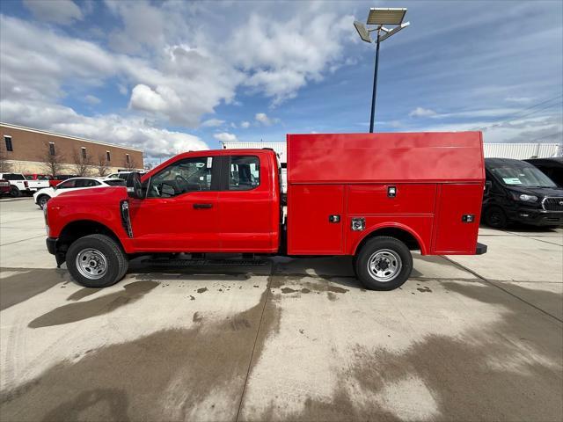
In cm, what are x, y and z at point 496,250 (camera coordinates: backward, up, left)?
(-597, -90, -496)

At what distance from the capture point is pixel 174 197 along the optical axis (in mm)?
3768

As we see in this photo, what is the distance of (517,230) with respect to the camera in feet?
26.5

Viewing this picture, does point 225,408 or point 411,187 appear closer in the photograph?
point 225,408

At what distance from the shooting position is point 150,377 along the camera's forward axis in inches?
89.4

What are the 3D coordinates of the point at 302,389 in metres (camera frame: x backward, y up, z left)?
(-2.16, -1.49, -0.17)

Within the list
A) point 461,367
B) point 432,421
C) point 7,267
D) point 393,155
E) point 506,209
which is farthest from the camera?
point 506,209

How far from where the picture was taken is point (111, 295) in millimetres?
3779

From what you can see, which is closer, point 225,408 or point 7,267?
point 225,408

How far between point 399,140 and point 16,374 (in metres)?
4.82

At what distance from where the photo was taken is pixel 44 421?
187 cm

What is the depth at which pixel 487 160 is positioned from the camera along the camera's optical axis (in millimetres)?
9008

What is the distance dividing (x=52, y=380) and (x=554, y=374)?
445 centimetres

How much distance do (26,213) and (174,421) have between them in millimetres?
14858

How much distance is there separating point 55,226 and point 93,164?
2718 inches

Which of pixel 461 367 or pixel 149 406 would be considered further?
pixel 461 367

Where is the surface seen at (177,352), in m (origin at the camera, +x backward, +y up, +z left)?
(-2.58, -1.42, 1.04)

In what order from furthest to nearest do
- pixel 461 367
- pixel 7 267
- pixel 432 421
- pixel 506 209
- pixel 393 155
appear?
1. pixel 506 209
2. pixel 7 267
3. pixel 393 155
4. pixel 461 367
5. pixel 432 421

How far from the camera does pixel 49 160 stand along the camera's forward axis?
4528 cm

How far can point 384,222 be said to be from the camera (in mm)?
3695

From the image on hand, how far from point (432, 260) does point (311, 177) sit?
3.51 meters

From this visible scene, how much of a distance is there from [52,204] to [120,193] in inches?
40.6

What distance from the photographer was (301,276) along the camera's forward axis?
446 centimetres
